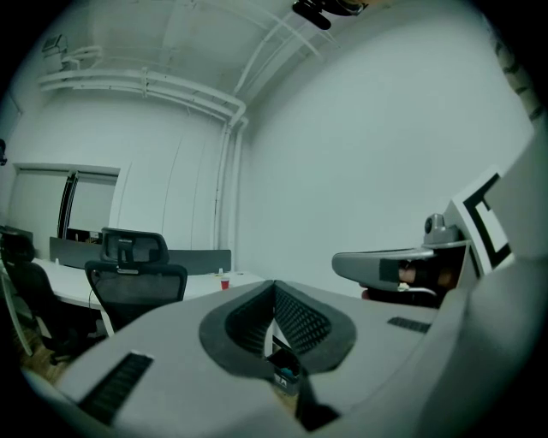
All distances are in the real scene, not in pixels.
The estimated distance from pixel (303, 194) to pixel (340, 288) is 0.73 m.
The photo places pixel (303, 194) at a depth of 1.02 m.
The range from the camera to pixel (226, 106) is 1.48 m.
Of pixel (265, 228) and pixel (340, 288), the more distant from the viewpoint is pixel (265, 228).
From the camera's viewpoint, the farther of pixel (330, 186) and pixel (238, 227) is pixel (238, 227).
